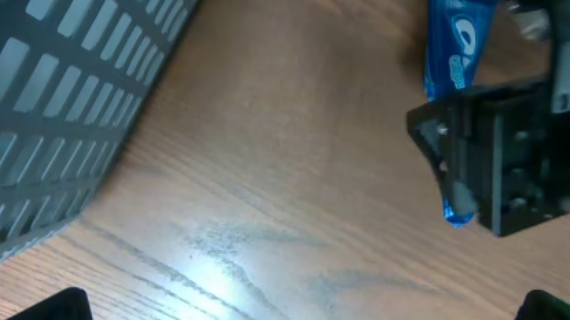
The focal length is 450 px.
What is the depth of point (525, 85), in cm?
20.9
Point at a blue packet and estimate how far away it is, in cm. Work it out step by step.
Location: (460, 4)
Endpoints: (429, 36), (483, 51)
Size in the image = √((483 − 429)² + (51 − 36)²) = 56 px
Real size ≈ 4.1 cm
Depth = focal length × real size ÷ size in the image = 450 × 4.1 ÷ 56 = 32.9 cm
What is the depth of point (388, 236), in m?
0.367
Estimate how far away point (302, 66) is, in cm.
37.0
